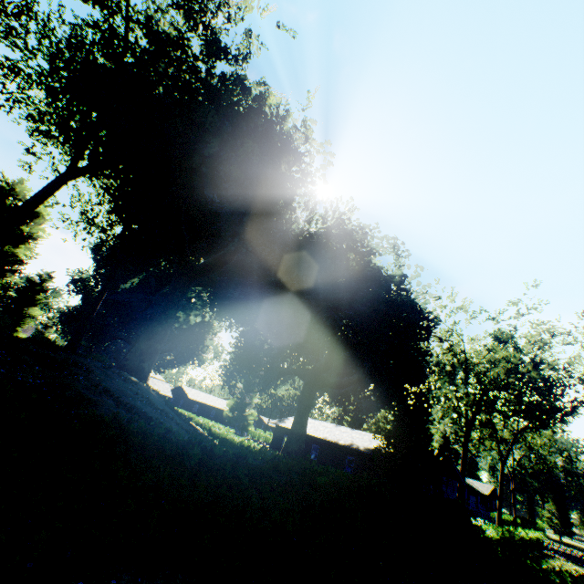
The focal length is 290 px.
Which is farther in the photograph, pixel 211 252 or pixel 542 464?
pixel 542 464

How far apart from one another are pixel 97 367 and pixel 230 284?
12.5m

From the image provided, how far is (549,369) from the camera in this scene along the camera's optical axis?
33.5 meters

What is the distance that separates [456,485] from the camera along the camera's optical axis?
108 feet

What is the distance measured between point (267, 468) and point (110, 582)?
3.82 meters

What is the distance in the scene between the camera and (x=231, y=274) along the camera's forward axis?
1172 inches

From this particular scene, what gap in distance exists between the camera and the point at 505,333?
35312 millimetres

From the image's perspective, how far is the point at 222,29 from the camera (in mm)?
15367

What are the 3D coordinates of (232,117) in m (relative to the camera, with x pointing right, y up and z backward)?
(-3.53, 10.33, -17.27)

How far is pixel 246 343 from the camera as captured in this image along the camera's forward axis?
3406 centimetres

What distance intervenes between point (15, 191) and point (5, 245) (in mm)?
7745

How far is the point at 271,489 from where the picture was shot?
6.87m

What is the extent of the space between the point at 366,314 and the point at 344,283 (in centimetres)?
481

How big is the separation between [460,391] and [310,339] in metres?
17.4

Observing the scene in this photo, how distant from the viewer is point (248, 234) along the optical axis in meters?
21.5

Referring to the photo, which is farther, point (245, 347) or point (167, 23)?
point (245, 347)

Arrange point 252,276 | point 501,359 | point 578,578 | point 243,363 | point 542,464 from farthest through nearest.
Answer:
1. point 542,464
2. point 501,359
3. point 243,363
4. point 252,276
5. point 578,578

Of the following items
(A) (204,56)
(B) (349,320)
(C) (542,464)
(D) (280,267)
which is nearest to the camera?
(A) (204,56)

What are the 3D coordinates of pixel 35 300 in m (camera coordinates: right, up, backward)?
(-40.77, -1.38, -46.34)

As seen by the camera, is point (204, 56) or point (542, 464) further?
point (542, 464)

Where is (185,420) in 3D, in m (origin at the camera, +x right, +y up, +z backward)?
(-7.07, -8.53, -19.42)

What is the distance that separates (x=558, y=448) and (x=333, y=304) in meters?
88.5

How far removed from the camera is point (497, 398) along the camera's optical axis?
118 feet
